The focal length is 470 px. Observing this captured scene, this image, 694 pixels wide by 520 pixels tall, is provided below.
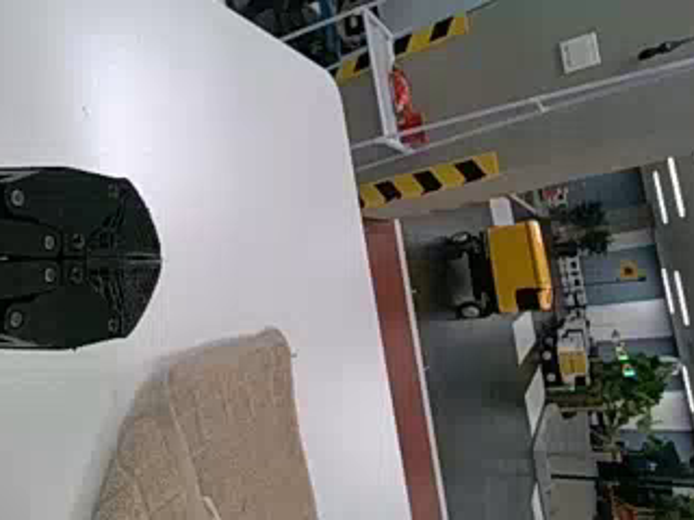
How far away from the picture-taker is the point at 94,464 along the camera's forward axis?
0.946 feet

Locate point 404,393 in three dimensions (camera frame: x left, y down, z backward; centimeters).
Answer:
(-33.4, 78.9, -280.6)

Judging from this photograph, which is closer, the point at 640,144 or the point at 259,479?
the point at 259,479

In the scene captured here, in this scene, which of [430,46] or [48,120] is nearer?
[48,120]

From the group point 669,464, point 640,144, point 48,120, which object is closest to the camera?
point 48,120

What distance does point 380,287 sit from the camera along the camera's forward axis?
276.0 centimetres

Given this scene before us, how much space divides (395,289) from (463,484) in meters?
1.66

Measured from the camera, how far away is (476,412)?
13.649 ft

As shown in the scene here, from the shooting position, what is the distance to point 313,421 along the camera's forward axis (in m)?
0.50

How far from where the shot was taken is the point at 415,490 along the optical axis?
271.3 cm

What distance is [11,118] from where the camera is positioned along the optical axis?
0.28 meters

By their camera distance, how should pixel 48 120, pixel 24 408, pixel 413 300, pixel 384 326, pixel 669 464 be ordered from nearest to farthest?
pixel 24 408, pixel 48 120, pixel 384 326, pixel 413 300, pixel 669 464

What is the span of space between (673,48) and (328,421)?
1824 mm

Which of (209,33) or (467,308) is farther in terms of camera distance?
(467,308)

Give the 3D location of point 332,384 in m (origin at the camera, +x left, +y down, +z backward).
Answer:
(0.017, 0.144, -0.542)

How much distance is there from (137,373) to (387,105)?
1.69 m

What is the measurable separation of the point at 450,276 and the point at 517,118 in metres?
2.46

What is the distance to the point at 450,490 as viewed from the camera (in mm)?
3235

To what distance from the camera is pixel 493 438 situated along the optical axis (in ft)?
14.95

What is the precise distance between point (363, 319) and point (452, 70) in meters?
1.74

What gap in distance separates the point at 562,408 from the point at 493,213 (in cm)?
368.4

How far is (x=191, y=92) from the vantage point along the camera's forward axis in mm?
432

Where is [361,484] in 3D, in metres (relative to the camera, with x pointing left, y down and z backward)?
(-0.016, 0.265, -0.556)
